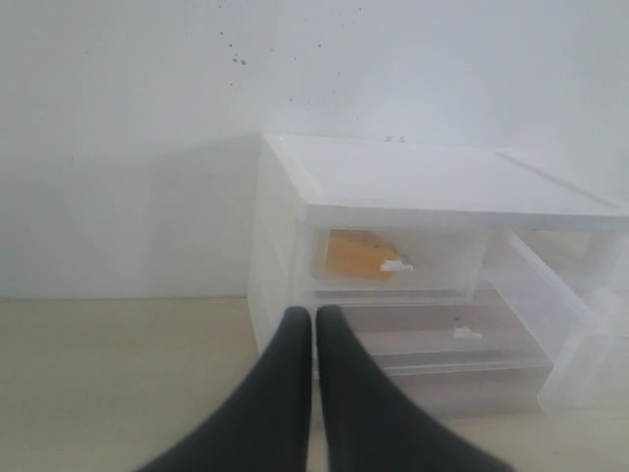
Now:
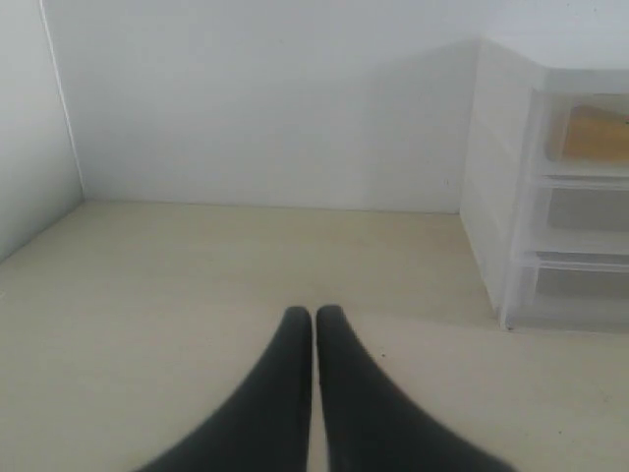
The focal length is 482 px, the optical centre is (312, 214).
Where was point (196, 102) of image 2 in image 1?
out of view
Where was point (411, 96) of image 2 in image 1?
[195, 185]
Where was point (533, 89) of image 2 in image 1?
[297, 217]
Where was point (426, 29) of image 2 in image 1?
[208, 121]
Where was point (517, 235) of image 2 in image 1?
hidden
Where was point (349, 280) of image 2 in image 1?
[118, 400]
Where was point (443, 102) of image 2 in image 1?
[228, 192]
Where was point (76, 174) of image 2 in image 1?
out of view
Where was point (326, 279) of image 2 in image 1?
[91, 402]
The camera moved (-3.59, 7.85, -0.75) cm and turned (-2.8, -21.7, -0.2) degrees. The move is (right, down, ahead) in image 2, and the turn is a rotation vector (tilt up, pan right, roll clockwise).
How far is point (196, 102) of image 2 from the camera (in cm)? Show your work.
Match in image 1: out of view, so can't triangulate
Estimated depth ≈ 61.6 cm
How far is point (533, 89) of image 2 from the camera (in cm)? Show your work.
Match in image 1: (297, 217)
Lens distortion: small
With the camera's turn undone = (297, 217) rotated by (2.8, 21.7, 0.2) degrees = (487, 193)
Parallax in y = 193 - 89 = 104 px
Pixels from centre = 193 - 214 = -21 px
Depth = (focal length · move down - pixels from centre · move ahead) / parallax = (482 · 7.85 - (-21) · (-0.75)) / 104 = (3783.7 - 15.75) / 104 = 3767.95 / 104 = 36.2 cm
